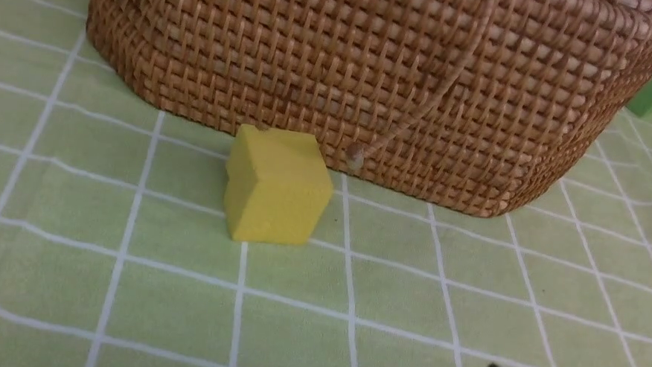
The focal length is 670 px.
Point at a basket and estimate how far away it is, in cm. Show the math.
Location: (399, 77)
Edge pixels: (141, 98), (630, 98)
Apparent size = 630 - 141 = 489 px
Actual size ≈ 21.7 cm
Distance from the camera = focal length * actual size / apparent size = 670 * 21.7 / 489 = 29.7 cm
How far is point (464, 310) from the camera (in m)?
0.294
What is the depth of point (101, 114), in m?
0.304
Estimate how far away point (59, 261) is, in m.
0.242
